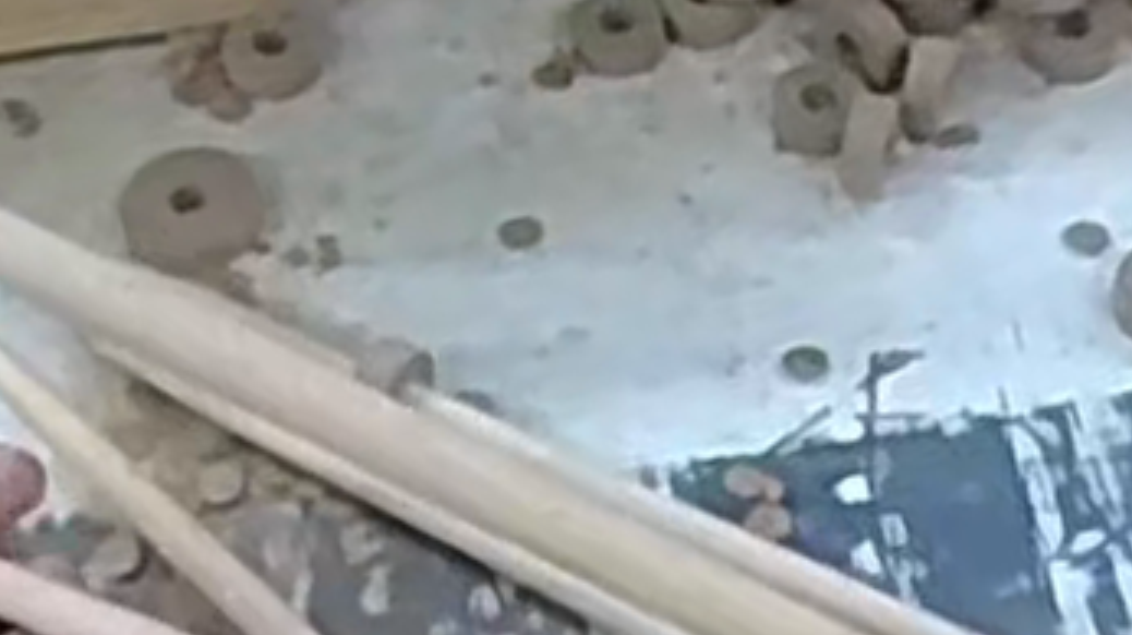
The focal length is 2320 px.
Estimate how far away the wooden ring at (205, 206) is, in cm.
59.0
